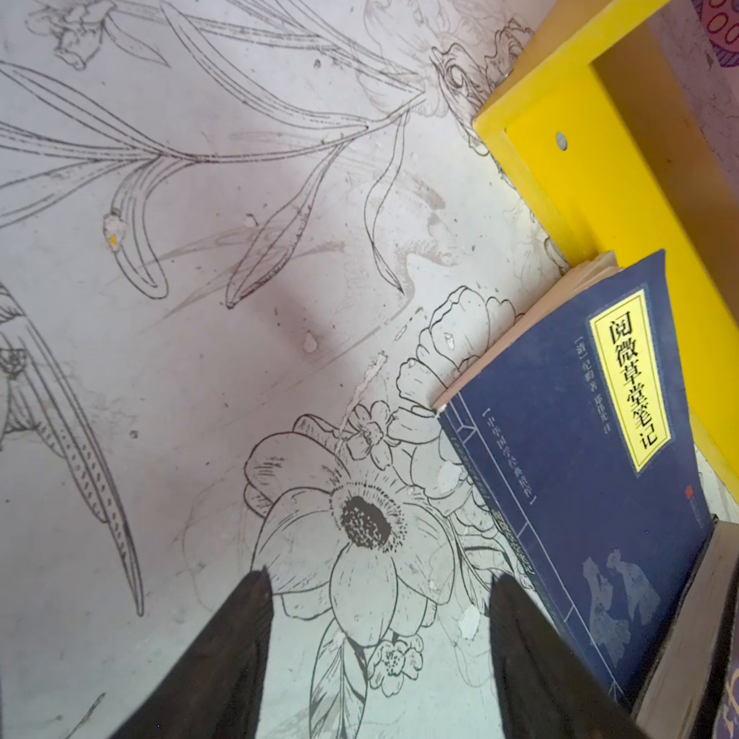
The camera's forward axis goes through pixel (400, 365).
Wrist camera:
Q: Using the camera's axis convention (x right, y down, z forward), give the vector in metres that goes from the gripper's fingertips to the navy book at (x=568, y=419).
A: [0.093, -0.024, 0.107]
Q: Using camera axes x right, y down, z forward, what displacement in metres would take the gripper's fingertips to the yellow label?
A: [0.121, -0.064, 0.111]
